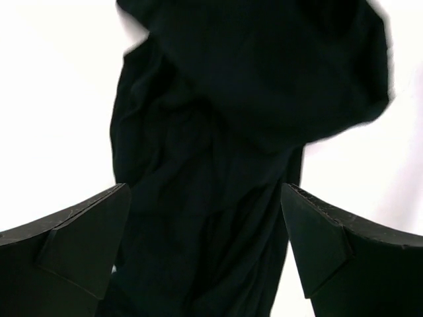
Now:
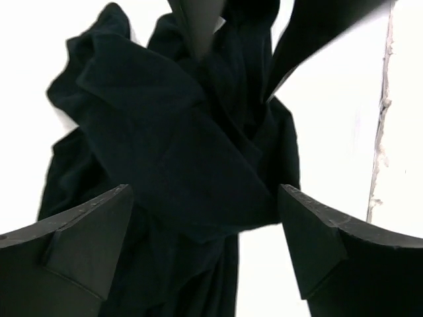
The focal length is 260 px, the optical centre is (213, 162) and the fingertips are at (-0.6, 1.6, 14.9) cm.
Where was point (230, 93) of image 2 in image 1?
out of view
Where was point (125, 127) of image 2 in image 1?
[198, 23]
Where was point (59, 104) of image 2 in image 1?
[130, 8]
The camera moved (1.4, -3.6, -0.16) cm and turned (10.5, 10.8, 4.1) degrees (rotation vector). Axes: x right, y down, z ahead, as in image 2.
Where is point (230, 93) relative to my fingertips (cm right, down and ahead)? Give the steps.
Same point in image 1: out of view, so can't triangulate
Depth ≈ 21.4 cm
Right of the camera = (x − centre x) × depth ÷ focal length = (230 − 213) × 21.4 ÷ 260 = 1.4 cm
Down from the camera = (y − centre y) × depth ÷ focal length = (93 − 162) × 21.4 ÷ 260 = -5.7 cm
Offset = (right, down, depth) − fingertips = (1.4, -5.7, 21.4) − (-0.6, 1.6, 14.9) = (2.0, -7.3, 6.5) cm
If I closed now, would that point be between the fingertips? no
